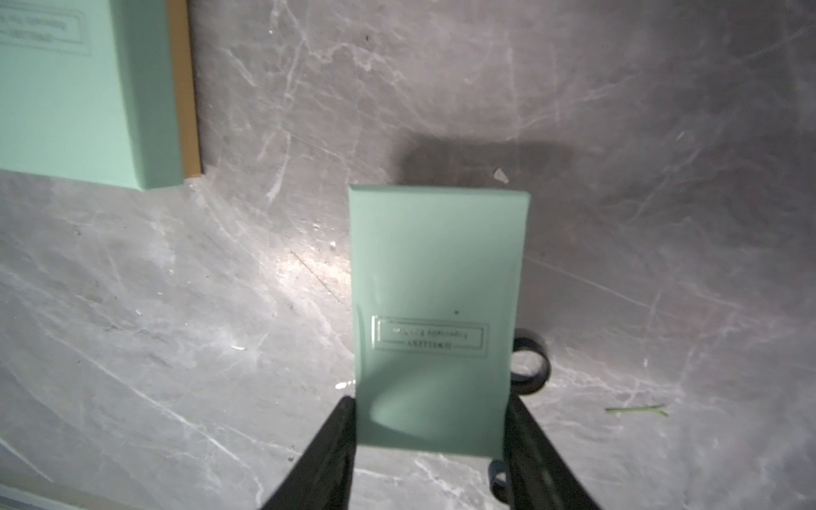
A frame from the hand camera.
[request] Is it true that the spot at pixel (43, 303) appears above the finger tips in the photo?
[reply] yes
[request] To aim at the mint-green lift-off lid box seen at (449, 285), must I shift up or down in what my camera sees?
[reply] up
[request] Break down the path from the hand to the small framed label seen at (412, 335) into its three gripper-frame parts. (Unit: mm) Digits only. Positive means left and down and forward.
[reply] (3, -30, 2)
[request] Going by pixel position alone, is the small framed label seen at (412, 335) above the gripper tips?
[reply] yes
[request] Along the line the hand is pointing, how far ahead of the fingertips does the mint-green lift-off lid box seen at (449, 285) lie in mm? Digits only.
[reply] 5
